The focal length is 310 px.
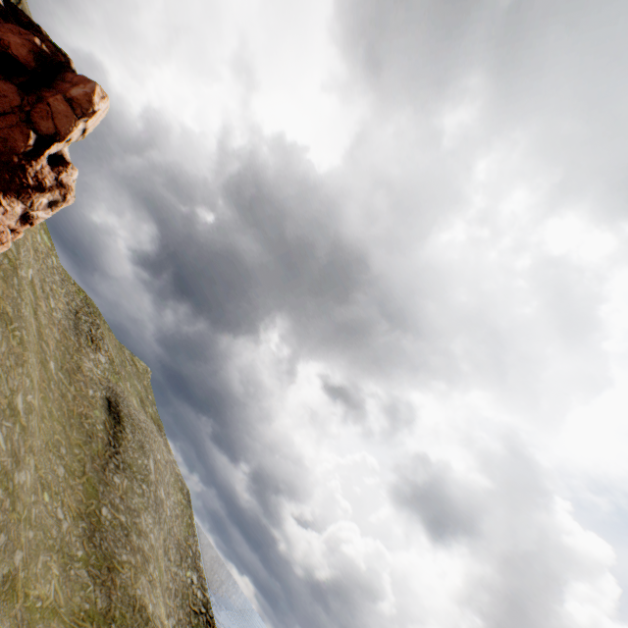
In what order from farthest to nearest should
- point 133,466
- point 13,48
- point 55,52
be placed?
point 133,466 > point 55,52 > point 13,48

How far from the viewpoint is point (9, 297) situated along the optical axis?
55.6ft

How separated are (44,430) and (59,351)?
33.9 feet

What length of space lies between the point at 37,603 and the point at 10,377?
1048cm

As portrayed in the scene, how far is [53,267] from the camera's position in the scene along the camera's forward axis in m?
35.8

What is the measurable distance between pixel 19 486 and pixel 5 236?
40.8ft

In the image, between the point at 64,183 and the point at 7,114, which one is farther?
the point at 64,183

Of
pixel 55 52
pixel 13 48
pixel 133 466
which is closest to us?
pixel 13 48

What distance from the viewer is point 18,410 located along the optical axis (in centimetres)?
1617

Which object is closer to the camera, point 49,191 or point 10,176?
point 10,176

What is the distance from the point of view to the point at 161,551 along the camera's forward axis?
31125mm

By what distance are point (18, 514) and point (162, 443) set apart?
41.3 metres

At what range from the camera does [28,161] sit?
730 inches

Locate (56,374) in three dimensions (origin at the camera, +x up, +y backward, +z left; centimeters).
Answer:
(-501, -2606, 2138)

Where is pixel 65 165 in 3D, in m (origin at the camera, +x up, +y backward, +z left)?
(9.96, -21.05, 16.67)

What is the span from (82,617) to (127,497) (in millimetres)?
10607

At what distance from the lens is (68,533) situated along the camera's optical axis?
1917 cm

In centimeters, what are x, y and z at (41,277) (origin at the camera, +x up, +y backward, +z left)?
(349, -2977, 2581)

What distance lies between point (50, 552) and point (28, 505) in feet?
9.83

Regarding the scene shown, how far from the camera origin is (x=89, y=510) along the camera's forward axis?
867 inches

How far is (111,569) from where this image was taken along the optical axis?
20.4 meters

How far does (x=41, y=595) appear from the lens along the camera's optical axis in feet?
48.5

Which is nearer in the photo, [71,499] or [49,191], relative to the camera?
[49,191]
